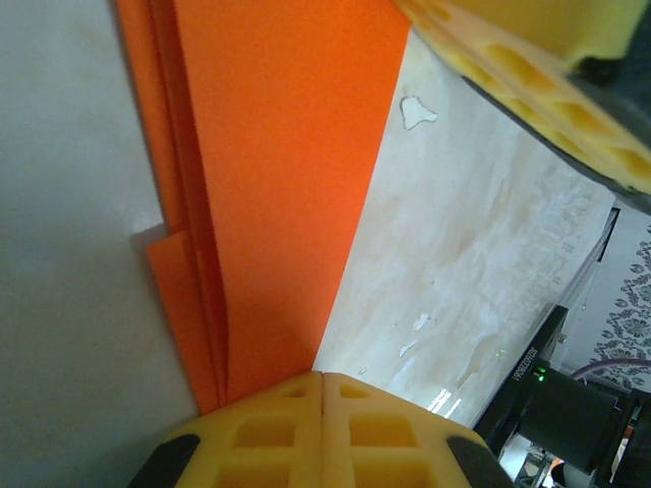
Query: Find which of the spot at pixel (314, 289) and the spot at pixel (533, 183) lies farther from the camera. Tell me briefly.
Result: The spot at pixel (533, 183) is farther.
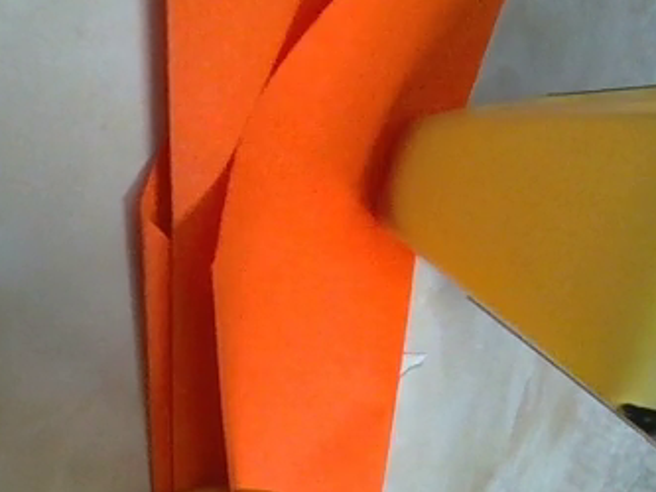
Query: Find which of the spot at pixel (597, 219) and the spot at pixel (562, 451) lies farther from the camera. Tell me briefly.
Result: The spot at pixel (562, 451) is farther.
